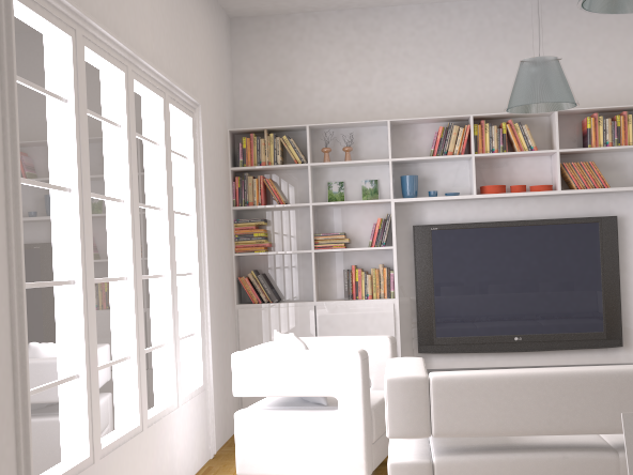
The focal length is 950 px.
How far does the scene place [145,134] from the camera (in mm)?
5489

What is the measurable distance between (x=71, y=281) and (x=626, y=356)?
5.27 m

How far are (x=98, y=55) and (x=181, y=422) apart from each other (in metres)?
2.38

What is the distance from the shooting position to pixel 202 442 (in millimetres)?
6367

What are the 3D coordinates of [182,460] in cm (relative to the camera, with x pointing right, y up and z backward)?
(-82, -137, -577)

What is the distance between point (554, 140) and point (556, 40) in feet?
3.00

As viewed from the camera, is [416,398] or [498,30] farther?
[498,30]

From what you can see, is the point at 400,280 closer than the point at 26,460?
No

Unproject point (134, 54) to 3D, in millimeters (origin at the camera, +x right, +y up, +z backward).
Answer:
(-964, 968, -5012)

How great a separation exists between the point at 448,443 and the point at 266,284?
12.8 ft

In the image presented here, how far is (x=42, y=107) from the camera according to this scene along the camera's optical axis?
12.7 ft

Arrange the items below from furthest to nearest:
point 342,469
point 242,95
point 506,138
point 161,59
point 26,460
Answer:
1. point 242,95
2. point 506,138
3. point 161,59
4. point 342,469
5. point 26,460

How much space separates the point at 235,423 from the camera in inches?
214

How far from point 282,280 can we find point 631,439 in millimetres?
5846

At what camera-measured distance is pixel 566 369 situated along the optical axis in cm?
390

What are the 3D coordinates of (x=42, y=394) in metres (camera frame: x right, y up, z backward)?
(-1.09, -0.62, -3.72)

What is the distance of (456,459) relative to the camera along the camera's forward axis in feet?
12.8

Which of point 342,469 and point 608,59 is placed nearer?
point 342,469

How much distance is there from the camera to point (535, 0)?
807cm

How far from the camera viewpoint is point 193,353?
21.1ft

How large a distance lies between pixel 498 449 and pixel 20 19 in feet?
8.56

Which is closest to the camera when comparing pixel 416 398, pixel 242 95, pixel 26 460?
pixel 26 460

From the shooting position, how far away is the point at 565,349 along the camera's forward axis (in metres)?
7.83
